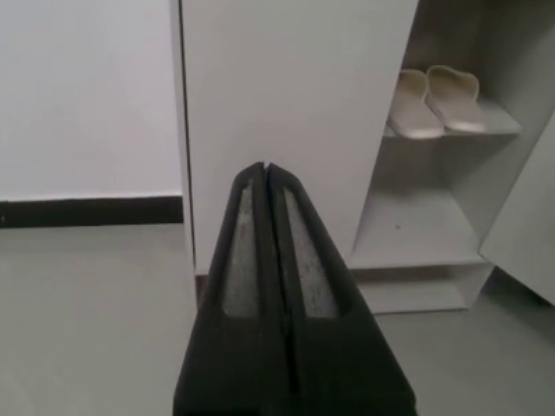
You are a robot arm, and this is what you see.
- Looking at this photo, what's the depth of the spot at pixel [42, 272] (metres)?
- about 0.827m
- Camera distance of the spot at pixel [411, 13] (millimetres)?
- about 476mm
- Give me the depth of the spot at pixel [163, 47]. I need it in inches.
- about 27.6in
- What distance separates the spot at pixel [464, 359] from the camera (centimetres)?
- about 81.6cm
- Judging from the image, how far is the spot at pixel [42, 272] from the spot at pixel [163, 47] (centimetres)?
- about 48.1cm
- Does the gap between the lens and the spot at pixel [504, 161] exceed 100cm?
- nope
